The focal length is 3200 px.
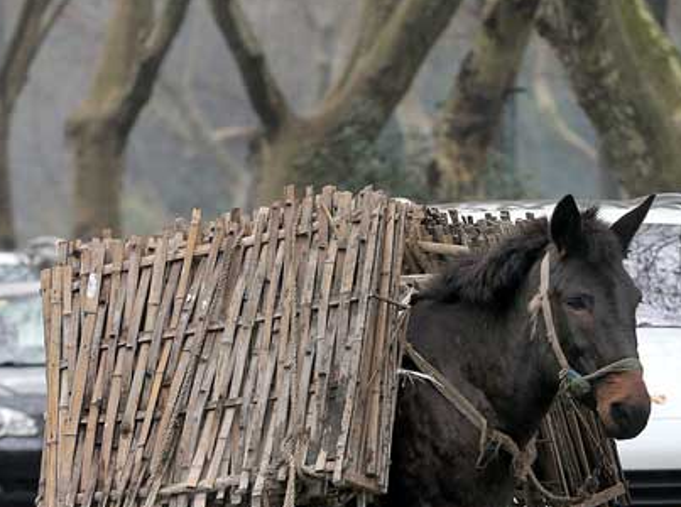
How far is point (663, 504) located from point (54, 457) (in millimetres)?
3166

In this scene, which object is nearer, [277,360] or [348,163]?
[277,360]

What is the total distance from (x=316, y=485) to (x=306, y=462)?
0.07m

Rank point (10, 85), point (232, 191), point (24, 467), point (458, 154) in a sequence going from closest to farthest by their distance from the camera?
1. point (24, 467)
2. point (458, 154)
3. point (10, 85)
4. point (232, 191)

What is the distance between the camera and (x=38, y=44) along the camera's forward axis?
4010cm

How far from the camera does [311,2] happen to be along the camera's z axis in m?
70.3

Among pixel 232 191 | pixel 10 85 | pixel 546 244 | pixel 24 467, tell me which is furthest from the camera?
pixel 232 191

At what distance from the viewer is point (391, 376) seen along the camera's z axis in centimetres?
923

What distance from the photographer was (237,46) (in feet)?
103

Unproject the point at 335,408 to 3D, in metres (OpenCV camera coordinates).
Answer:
(-0.01, 0.44, 9.17)

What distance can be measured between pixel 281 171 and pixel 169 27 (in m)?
2.17

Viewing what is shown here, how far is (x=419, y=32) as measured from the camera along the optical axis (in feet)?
103

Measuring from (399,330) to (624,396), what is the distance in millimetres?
814

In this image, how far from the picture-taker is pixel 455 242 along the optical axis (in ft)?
32.5

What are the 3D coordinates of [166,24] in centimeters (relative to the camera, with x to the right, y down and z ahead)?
(-179, -236, 3304)

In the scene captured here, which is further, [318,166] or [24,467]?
[318,166]

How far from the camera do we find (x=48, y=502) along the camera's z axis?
9.83 m

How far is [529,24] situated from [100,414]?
1809 centimetres

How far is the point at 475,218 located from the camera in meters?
10.6

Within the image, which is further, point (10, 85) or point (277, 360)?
point (10, 85)

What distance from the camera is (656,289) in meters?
13.5

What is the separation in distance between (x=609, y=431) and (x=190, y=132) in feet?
193

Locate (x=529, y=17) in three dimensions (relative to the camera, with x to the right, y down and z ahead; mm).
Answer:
(1620, -2017, 27433)
